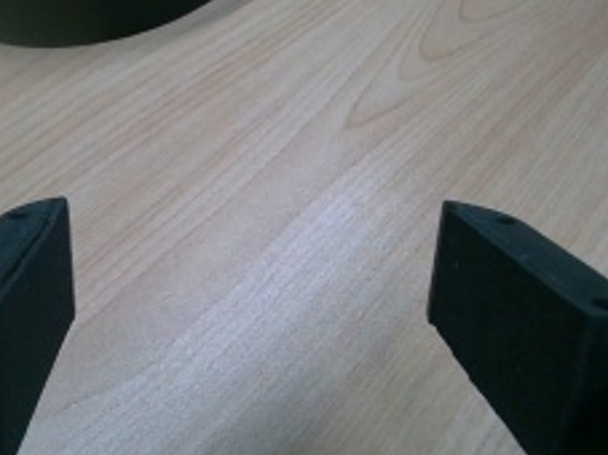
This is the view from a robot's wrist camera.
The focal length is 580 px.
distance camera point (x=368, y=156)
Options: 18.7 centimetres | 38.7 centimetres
18.7 centimetres
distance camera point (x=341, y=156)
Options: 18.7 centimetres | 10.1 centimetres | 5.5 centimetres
18.7 centimetres
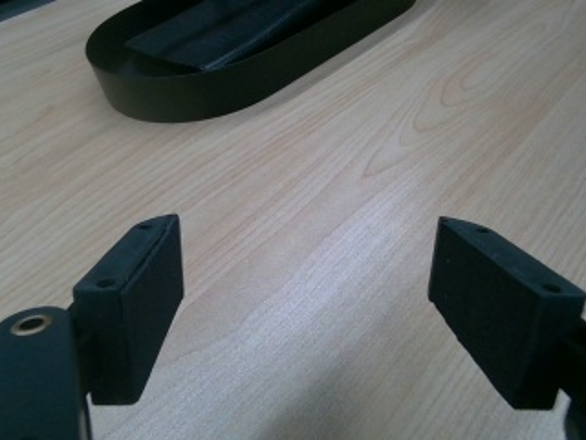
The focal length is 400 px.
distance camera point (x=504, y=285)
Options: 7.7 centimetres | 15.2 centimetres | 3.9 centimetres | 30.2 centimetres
7.7 centimetres
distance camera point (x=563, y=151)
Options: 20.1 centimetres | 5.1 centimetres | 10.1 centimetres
20.1 centimetres
